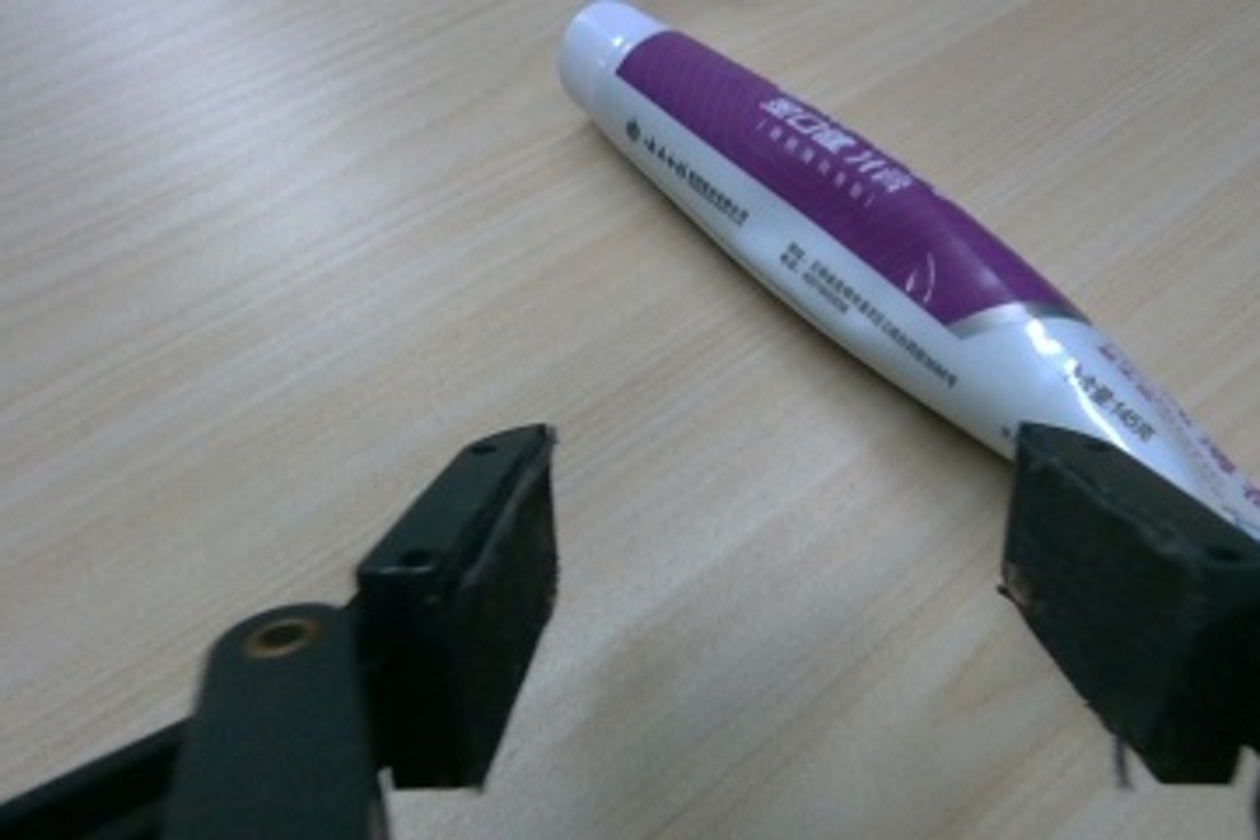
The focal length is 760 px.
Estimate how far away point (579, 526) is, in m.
0.140
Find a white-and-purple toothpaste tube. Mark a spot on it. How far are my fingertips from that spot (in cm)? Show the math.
Where the fingertips would meet: at (789, 470), depth ≈ 11.4 cm
White-and-purple toothpaste tube: at (845, 236), depth ≈ 14.8 cm
Ahead = object depth − fingertip depth = 14.8 − 11.4 = 3.4 cm
Right of the fingertips ≈ 1.4 cm
Down from the fingertips ≈ -4.3 cm
Straight-line distance = √(ahead² + right² + down²) = √(3.4² + 1.4² + (-4.3)²) = 5.7 cm
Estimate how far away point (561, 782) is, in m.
0.118
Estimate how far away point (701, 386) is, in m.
0.156
